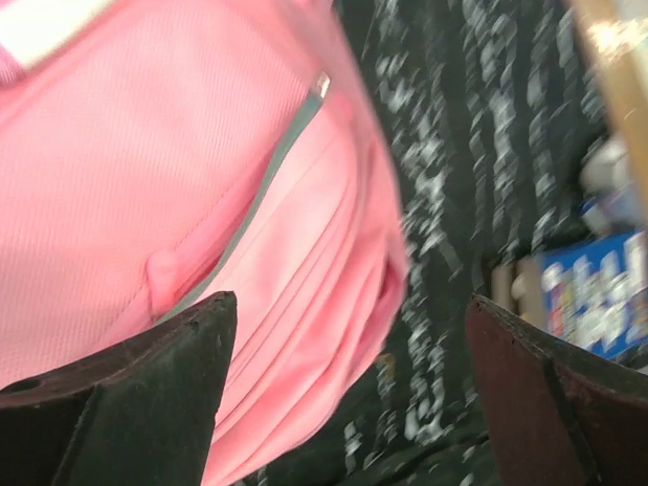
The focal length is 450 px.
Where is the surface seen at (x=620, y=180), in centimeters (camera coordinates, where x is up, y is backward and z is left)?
(6.8, -46.5, -32.1)

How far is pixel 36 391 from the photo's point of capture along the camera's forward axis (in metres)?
0.07

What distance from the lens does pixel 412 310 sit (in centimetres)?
40.3

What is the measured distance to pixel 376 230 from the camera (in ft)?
0.99

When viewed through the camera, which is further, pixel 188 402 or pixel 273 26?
pixel 273 26

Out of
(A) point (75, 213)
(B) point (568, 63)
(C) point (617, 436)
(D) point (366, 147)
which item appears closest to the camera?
(C) point (617, 436)

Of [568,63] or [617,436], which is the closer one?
[617,436]

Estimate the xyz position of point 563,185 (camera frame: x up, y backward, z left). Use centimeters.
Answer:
(6.5, -49.6, -27.3)

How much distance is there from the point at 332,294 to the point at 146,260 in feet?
0.36

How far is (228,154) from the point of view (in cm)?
24.1

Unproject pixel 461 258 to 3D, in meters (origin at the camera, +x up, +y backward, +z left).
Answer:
(-0.015, -0.428, -0.133)

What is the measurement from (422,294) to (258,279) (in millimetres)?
210

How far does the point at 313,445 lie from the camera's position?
1.192 ft

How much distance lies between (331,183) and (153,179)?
0.311 ft

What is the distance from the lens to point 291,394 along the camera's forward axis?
268 millimetres

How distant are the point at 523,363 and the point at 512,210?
400 mm

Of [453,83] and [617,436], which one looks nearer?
[617,436]

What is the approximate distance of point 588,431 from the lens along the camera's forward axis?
68mm

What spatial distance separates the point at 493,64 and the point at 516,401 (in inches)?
16.37

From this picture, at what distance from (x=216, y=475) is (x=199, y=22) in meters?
0.24

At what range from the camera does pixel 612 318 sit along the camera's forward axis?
1.551 ft

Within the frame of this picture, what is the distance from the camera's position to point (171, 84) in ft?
0.74

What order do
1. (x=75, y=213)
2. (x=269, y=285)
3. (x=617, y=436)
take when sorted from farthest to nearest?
(x=269, y=285) → (x=75, y=213) → (x=617, y=436)
